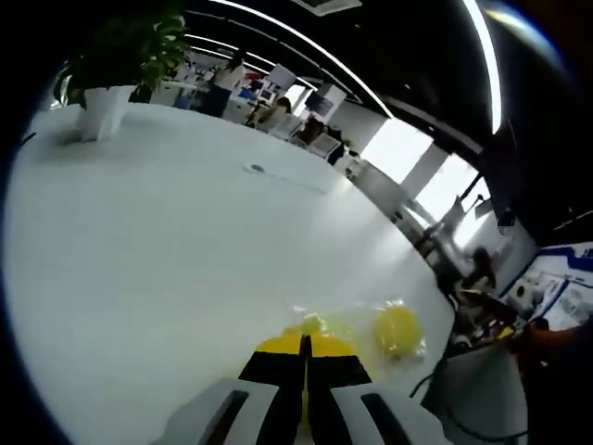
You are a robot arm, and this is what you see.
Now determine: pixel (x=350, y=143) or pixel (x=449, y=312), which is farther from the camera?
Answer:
Pixel (x=350, y=143).
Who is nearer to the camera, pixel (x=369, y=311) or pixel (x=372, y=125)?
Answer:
Pixel (x=369, y=311).
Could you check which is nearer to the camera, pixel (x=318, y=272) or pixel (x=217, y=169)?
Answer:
Pixel (x=318, y=272).
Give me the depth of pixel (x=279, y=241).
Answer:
29.8 cm.
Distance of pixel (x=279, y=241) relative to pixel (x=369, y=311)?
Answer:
17.9 cm.
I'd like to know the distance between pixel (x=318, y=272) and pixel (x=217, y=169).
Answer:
29.2 cm.
